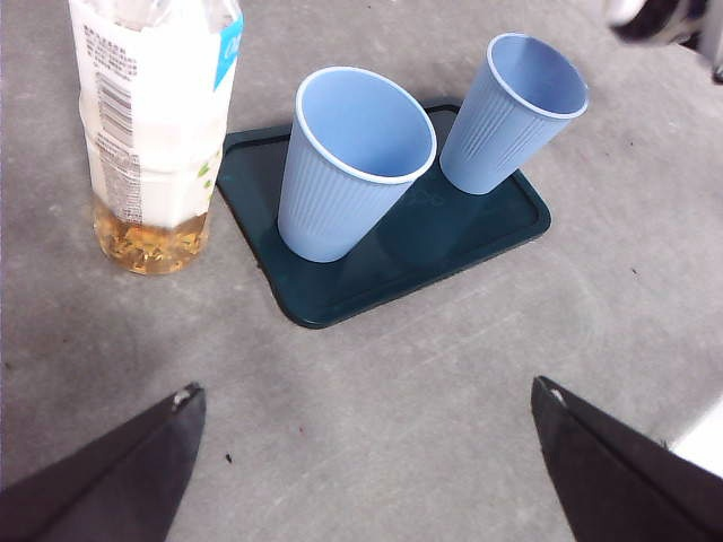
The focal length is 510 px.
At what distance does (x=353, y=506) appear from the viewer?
0.977 feet

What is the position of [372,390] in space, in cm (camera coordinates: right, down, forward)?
(0.1, 7.8, 33.6)

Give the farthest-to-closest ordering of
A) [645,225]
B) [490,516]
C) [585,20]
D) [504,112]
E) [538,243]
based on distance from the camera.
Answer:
[585,20] → [645,225] → [538,243] → [504,112] → [490,516]

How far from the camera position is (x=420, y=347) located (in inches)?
14.38

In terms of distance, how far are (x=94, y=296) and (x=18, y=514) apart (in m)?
0.26

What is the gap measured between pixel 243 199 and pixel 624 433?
0.32 m

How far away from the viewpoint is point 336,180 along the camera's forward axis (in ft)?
0.91

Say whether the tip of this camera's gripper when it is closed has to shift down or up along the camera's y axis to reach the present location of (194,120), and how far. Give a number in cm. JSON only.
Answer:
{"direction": "up", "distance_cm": 9.5}

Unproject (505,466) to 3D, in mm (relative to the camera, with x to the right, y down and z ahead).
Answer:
(90, 130, 343)

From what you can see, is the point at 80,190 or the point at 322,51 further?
the point at 322,51

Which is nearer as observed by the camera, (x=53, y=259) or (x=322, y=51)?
(x=53, y=259)

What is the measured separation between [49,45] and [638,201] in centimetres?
55.8

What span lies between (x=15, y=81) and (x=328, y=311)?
0.27 meters

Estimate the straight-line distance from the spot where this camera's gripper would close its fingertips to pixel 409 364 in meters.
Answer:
0.24

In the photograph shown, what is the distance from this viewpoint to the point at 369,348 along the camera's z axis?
35.1 centimetres

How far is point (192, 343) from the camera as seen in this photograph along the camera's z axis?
0.31 meters

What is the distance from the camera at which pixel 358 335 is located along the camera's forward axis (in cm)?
35.3

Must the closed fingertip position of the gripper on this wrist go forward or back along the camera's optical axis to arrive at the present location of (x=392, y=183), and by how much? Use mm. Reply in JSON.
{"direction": "forward", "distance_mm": 152}

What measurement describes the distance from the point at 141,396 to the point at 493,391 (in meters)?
0.23

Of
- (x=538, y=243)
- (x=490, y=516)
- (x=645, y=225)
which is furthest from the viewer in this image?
(x=645, y=225)

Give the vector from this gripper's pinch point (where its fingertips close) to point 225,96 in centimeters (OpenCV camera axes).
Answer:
(-6.4, -10.7, 10.3)

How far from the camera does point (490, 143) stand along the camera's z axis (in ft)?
1.30

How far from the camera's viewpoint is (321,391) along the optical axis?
32.4cm

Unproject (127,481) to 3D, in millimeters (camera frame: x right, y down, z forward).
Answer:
(-42, 37, 90)

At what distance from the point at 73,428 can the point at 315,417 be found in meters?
0.13

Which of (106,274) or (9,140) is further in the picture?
(9,140)

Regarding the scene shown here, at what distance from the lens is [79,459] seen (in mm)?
87
